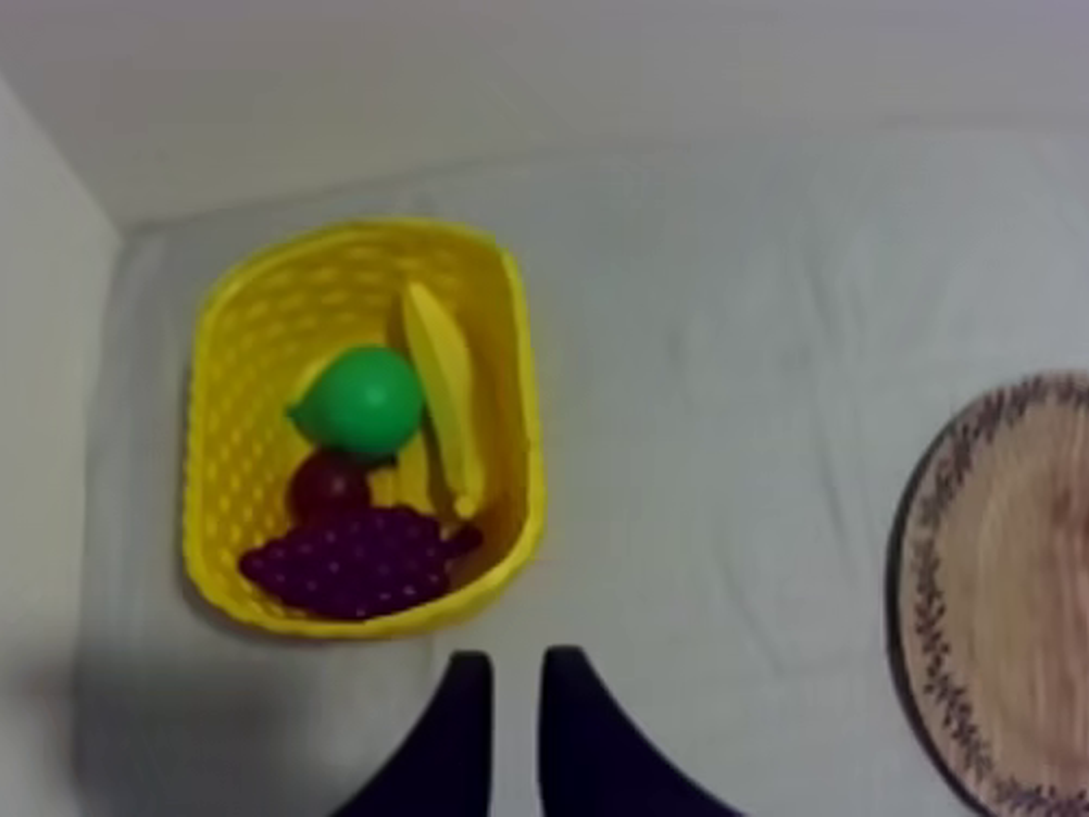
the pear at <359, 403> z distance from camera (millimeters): 489
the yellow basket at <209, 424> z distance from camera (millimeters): 467
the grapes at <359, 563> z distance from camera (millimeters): 450
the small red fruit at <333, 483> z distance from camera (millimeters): 492
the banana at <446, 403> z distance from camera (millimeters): 500
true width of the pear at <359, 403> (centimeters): 7.2
